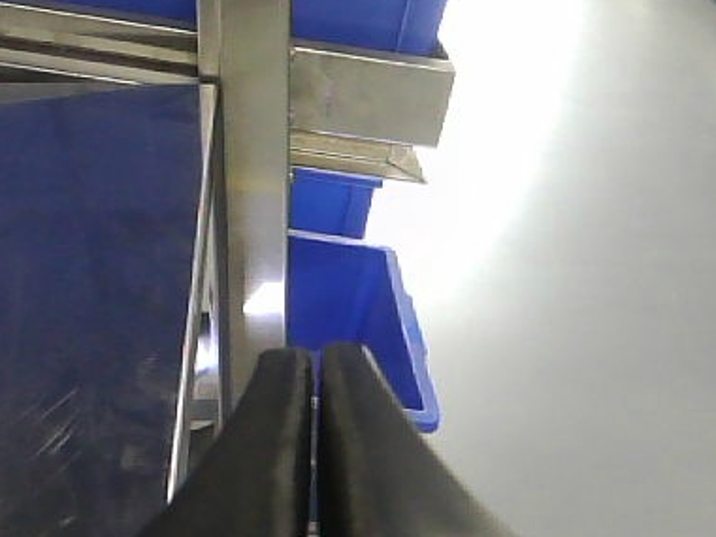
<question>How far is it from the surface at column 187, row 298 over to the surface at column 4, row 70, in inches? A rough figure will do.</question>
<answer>13 in</answer>
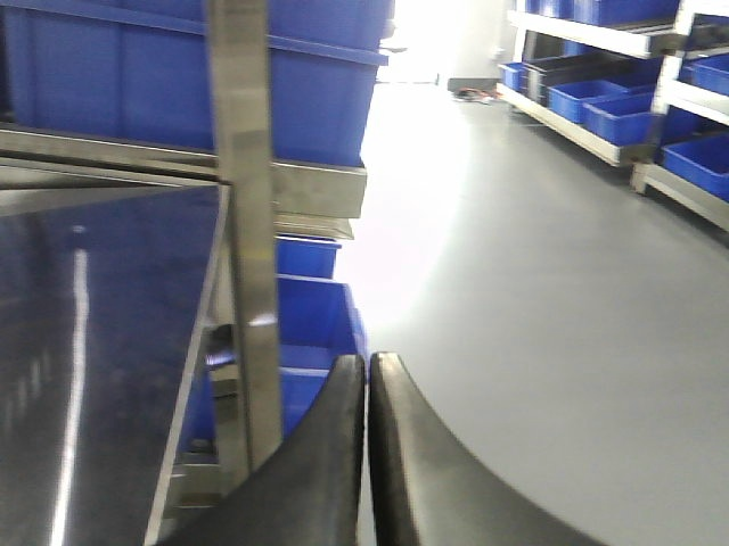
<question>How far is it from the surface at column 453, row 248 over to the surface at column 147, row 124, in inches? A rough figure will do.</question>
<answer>69 in</answer>
